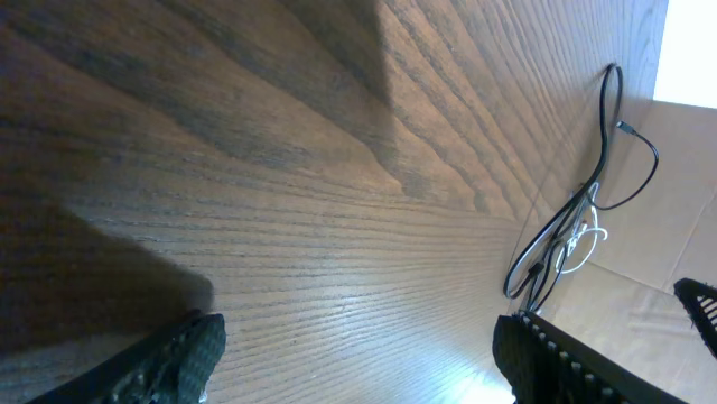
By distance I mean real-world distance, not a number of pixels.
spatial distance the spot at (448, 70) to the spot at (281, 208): 89 mm
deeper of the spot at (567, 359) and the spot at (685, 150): the spot at (685, 150)
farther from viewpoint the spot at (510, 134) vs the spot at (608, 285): the spot at (608, 285)
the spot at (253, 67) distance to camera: 84 mm
